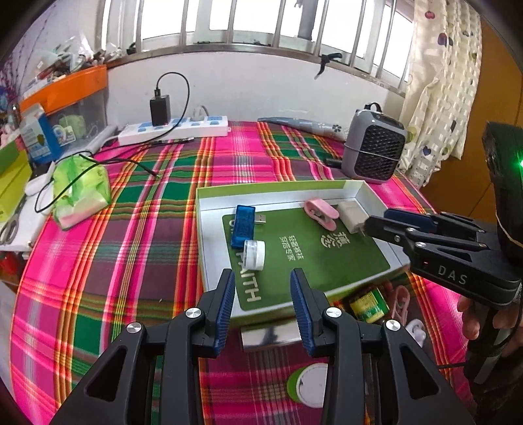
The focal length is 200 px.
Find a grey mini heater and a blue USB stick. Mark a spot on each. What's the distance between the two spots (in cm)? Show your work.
Grey mini heater: at (375, 144), depth ≈ 27.9 cm
Blue USB stick: at (244, 220), depth ≈ 21.5 cm
Difference in the image plane ≈ 24.4 cm
Depth difference = 27.9 - 21.5 = 6.4 cm
Total distance = √(difference in the image plane² + depth difference²) = √(24.4² + 6.4²) = 25.2 cm
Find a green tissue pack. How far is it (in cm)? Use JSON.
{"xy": [88, 195], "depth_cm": 18.9}
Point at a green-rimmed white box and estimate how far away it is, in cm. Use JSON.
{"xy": [338, 262], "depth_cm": 21.0}
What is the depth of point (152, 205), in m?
0.233
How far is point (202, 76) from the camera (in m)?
0.462
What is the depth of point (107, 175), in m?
0.255
